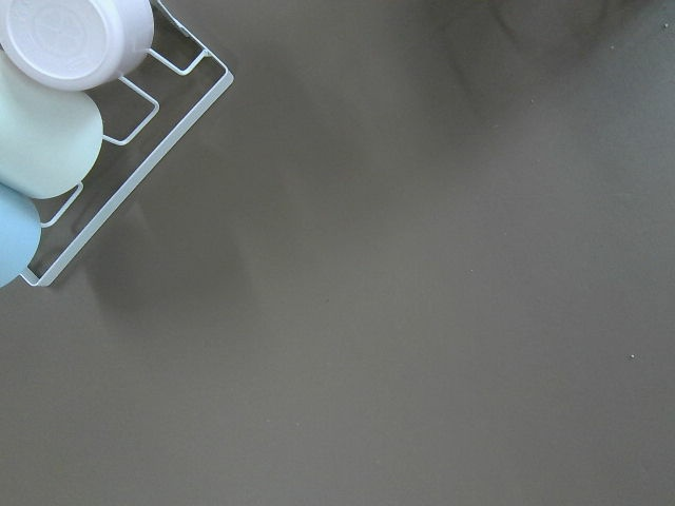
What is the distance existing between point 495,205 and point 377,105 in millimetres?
115

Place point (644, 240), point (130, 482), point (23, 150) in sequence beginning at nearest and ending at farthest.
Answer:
point (23, 150)
point (644, 240)
point (130, 482)

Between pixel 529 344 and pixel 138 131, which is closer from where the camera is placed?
pixel 529 344

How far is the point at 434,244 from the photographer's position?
0.360 m

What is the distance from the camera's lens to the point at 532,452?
0.342 meters

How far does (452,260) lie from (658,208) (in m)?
0.146

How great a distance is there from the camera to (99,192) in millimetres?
393

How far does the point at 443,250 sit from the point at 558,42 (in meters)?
0.174

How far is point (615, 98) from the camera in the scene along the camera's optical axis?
351mm

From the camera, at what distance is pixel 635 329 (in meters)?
0.338

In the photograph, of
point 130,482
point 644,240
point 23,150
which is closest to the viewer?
point 23,150

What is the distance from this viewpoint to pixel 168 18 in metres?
0.390

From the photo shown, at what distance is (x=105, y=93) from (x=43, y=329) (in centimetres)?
19.7

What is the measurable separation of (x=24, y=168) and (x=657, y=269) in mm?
413

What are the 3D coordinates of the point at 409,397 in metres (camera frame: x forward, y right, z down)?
(0.354, 0.052, 0.103)

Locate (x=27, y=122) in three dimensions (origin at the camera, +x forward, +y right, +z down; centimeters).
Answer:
(27.4, -17.4, -7.5)

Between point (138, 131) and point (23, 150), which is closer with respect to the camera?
point (23, 150)

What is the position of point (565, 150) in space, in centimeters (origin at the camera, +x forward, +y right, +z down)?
(35.3, 16.4, -7.6)

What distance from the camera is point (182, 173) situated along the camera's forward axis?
38.7 cm

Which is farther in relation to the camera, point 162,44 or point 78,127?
point 162,44

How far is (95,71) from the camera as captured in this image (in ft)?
0.827

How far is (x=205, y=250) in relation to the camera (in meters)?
0.381

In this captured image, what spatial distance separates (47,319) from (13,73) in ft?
0.680
